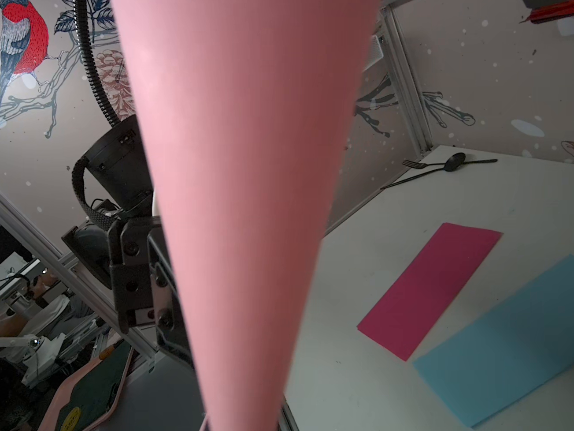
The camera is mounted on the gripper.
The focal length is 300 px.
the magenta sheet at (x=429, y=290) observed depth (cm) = 61.4
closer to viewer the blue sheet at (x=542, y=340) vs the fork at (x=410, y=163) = blue sheet
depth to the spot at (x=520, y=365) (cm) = 47.3
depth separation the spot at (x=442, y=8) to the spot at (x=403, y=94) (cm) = 20.2
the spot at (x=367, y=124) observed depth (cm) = 93.0
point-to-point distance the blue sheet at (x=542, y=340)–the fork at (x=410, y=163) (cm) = 53.8
